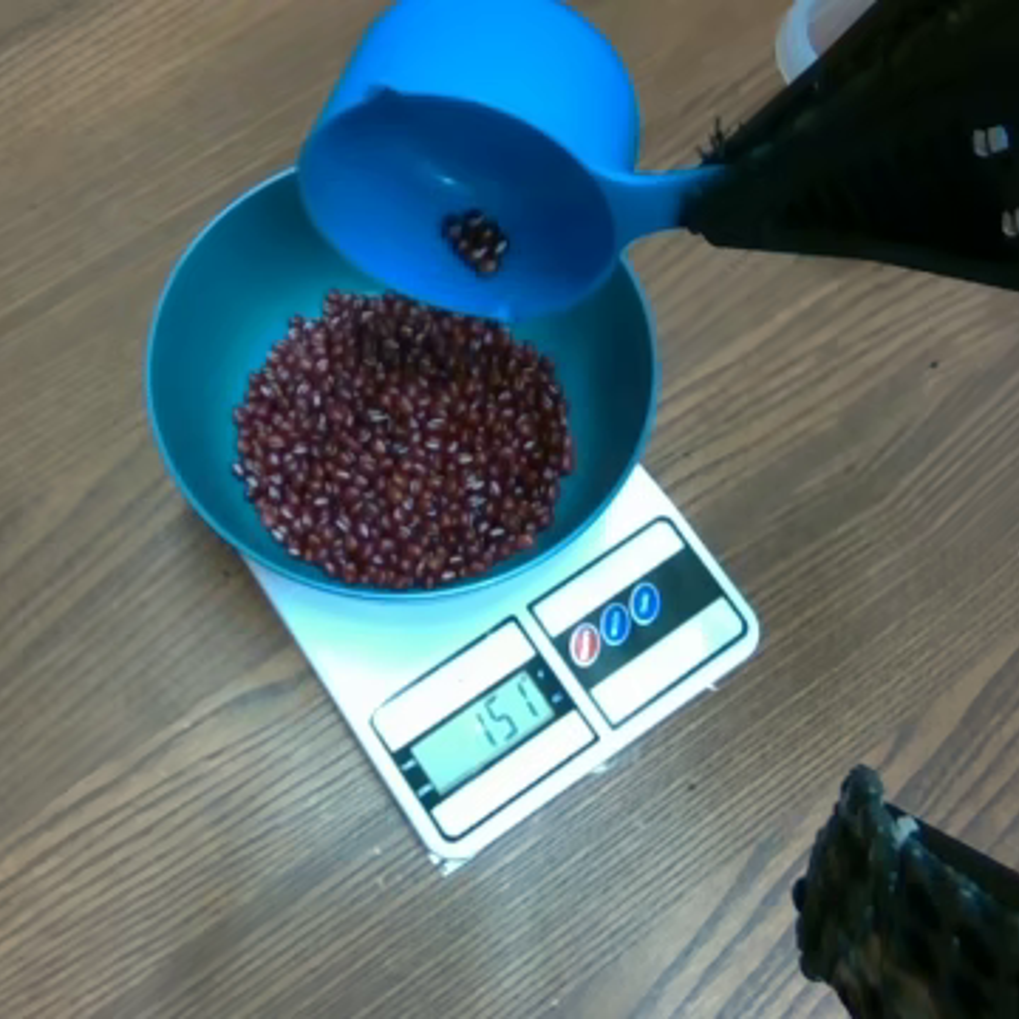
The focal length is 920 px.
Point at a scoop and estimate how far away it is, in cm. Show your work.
Position in the image: (474, 157)
Edges: (354, 264), (614, 50)
Apparent size = √((614 − 354)² + (264 − 50)²) = 337 px
Physical size ≈ 8.9 cm
Distance = focal length × physical size ÷ apparent size = 920 × 8.9 ÷ 337 = 24.3 cm
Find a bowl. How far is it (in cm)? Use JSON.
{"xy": [191, 425], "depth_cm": 32.1}
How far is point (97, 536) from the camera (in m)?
0.390
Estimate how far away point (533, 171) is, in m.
0.227
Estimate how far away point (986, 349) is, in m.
0.408
